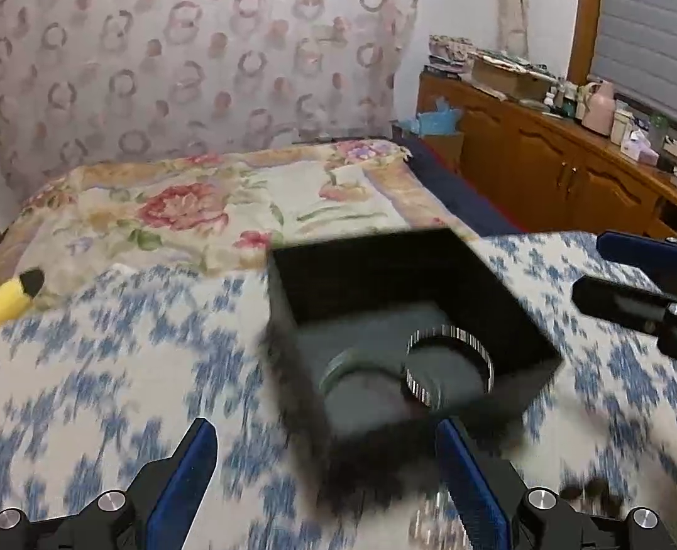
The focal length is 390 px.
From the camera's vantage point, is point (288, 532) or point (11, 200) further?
point (11, 200)

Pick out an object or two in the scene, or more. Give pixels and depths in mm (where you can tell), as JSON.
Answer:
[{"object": "silver bangle", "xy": [448, 337]}, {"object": "black open box", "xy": [310, 400]}, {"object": "floral bedspread", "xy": [228, 205], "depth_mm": 1001}, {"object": "pale green bangle", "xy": [347, 369]}, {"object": "wooden cabinet", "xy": [567, 161], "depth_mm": 1277}]

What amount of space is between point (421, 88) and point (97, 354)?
228.0 centimetres

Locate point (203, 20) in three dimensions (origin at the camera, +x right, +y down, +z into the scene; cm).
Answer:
(-62.8, -125.8, 149.6)

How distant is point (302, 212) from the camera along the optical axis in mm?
990

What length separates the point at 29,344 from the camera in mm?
223

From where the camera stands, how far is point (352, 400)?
8.28 inches

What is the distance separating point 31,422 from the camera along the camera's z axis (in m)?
0.173

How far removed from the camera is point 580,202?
1256 mm

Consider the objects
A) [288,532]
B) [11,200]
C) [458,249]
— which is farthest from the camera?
[11,200]

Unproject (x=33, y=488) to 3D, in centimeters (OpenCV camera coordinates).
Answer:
(-17.2, 11.3, 14.0)

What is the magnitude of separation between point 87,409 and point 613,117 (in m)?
1.836

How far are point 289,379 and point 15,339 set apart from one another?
0.751ft

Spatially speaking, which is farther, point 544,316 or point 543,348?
point 544,316

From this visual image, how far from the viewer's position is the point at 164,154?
71.32 inches

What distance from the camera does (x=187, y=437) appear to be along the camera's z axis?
0.315ft

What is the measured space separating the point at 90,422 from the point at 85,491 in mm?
46

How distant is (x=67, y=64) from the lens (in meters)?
1.321
